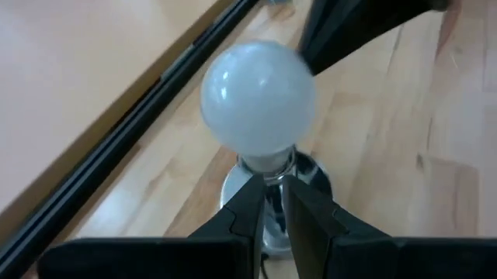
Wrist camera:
With a tolerance of 2 centimetres, is the gripper pointed at the bulb at (258, 98)? Reply YES or NO.
Answer: NO
Would the hand remain short of the bulb at (258, 98) following a 2.7 centimetres forward move along its axis? Reply YES or NO.
Answer: NO
